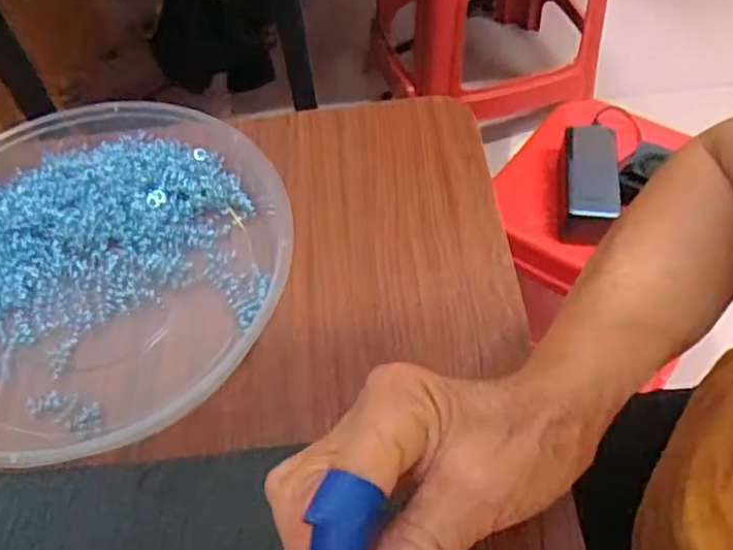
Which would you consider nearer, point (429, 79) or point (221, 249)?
point (221, 249)

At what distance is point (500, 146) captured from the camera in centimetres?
113.6

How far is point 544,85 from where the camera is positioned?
3.477ft

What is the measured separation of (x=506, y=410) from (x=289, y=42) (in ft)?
3.351

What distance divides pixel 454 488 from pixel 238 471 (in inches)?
5.35

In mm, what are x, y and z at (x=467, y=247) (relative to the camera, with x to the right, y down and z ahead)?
(59, -16, 392)

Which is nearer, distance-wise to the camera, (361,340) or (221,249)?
(361,340)

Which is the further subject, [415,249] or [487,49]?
[487,49]

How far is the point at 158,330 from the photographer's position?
0.362 meters

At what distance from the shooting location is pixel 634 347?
0.262 meters

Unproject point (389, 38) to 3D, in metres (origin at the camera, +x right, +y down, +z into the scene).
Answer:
(0.044, -0.455, 1.296)

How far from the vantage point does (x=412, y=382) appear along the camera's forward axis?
8.65 inches

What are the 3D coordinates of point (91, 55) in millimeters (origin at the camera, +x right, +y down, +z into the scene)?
(-464, -370, 1119)

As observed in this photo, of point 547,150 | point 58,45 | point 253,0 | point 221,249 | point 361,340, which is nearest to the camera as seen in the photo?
point 361,340

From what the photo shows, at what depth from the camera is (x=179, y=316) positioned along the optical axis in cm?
36.8

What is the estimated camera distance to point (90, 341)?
1.181ft

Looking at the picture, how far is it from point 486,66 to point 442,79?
13.96 inches

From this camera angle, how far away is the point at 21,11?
41.38 inches

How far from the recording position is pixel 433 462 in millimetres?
213

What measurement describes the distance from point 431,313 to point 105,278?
0.188m

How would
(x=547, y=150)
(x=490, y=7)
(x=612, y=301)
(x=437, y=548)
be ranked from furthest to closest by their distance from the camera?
(x=490, y=7), (x=547, y=150), (x=612, y=301), (x=437, y=548)

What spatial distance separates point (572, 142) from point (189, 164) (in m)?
0.465

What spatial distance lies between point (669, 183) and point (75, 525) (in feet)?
1.084
